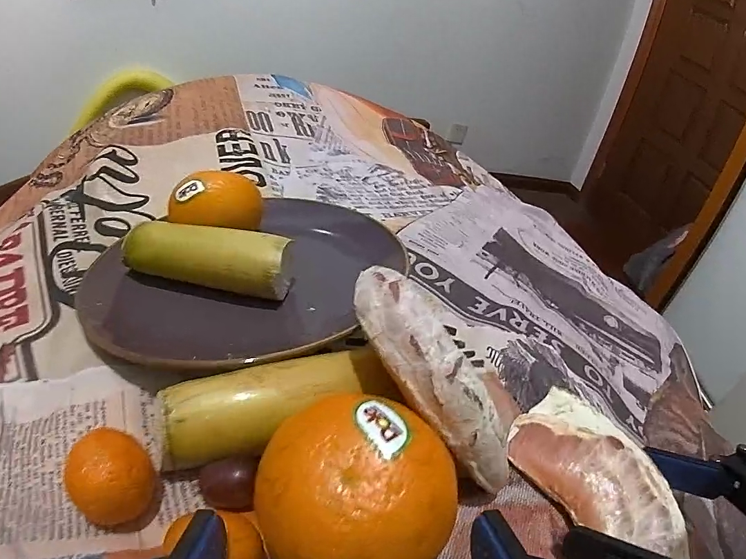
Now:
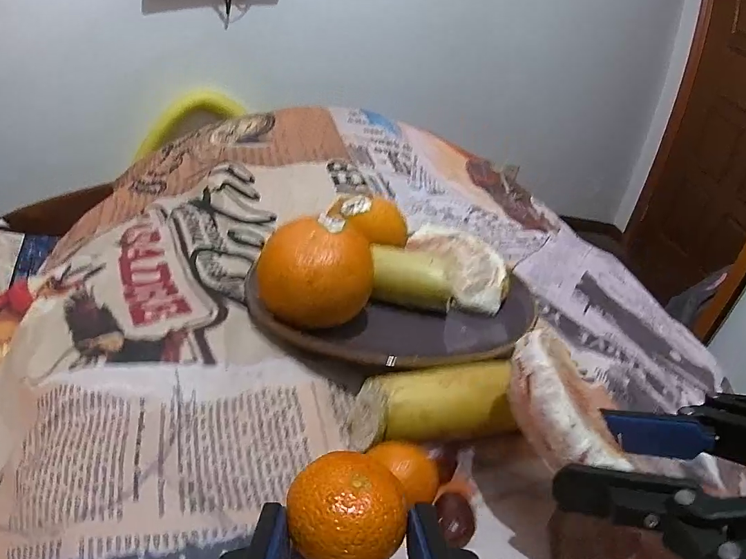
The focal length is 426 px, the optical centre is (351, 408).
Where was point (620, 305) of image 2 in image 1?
[544, 264]
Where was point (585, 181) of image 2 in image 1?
[538, 140]
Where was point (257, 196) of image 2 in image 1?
[136, 178]
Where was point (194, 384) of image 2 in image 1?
[15, 403]
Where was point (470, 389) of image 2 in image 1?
[276, 393]
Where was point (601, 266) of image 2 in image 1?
[523, 221]
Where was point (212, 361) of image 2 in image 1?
[34, 377]
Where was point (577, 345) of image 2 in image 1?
[471, 317]
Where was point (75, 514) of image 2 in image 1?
out of view
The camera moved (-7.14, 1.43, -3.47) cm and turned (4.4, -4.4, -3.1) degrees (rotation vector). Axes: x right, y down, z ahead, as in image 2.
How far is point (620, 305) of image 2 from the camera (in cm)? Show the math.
Same point in image 1: (544, 264)
Lens distortion: too large to triangulate
Depth ≈ 34.0 cm
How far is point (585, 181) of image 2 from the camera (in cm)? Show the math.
Same point in image 1: (538, 140)
Lens distortion: too large to triangulate
Depth ≈ 166.8 cm
